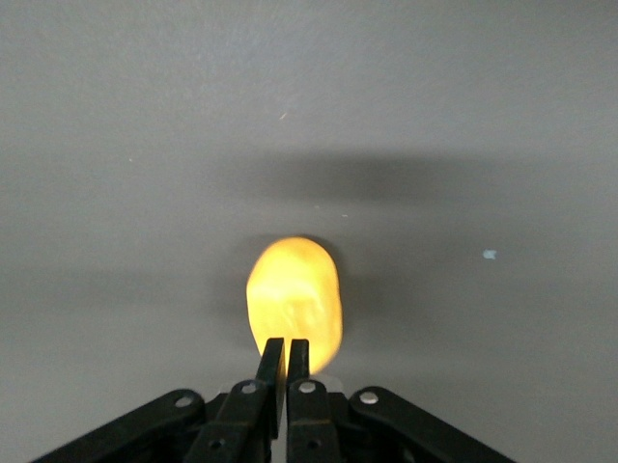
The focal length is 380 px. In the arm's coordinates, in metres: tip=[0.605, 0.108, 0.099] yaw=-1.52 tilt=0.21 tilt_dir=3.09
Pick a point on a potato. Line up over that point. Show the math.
Potato: pixel (294, 301)
Where the gripper would land: (294, 324)
Gap right in the image ≈ 0.001 m
Gap up in the image ≈ 0.013 m
Image right, in the arm's axes = (cos(yaw), sin(yaw)) = (cos(-1.52), sin(-1.52)) = (0.051, -0.999)
Image up, in the arm's axes = (-sin(yaw), cos(yaw)) = (0.999, 0.051)
Move = gap right · image right + gap up · image up = 0.001 · (0.051, -0.999) + 0.013 · (0.999, 0.051) = (0.013, 0.000) m
Goal = tip + move = (0.605, 0.108) + (0.013, 0.000) = (0.618, 0.108) m
Distance to move = √(0.013² + 0.000²) = 0.013 m
Lined up already (within 0.02 m)? 0.013 < 0.02, so yes
